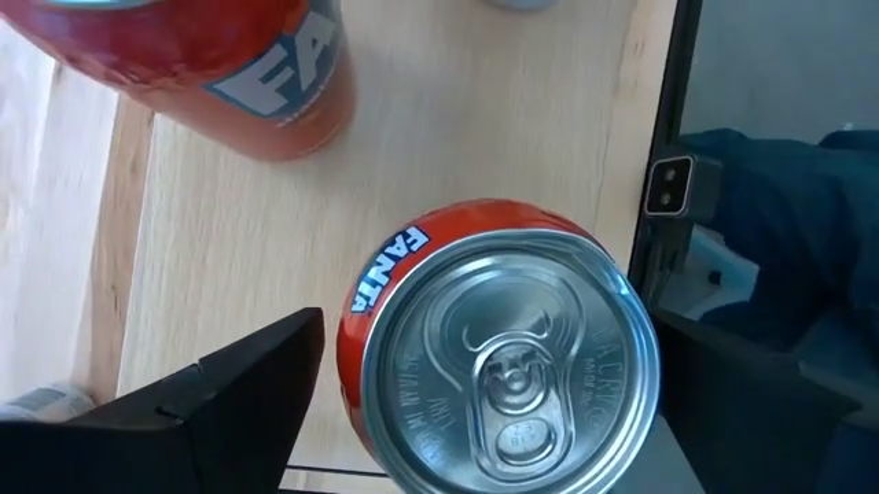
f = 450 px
### To move the orange Fanta can at <501, 349> onto the spot of the thin dark rail at <673, 110> by the shortest path, which way does it go in the image, left or right?
Right

### If you crop this photo a little at a time from the top edge, which of the orange Fanta can at <501, 349> or the thin dark rail at <673, 110> gets cut off first?
The thin dark rail

### In Hebrew reading order, which of the thin dark rail at <673, 110> or the orange Fanta can at <501, 349> would be read first?
The thin dark rail

### To focus on the orange Fanta can at <501, 349> instead of the thin dark rail at <673, 110>, should a photographer set the lens nearer or farther?
Nearer

### Suppose a lens blur is added that grows stronger with distance from the camera. Which of the thin dark rail at <673, 110> or the orange Fanta can at <501, 349> would be more blurred?
The thin dark rail

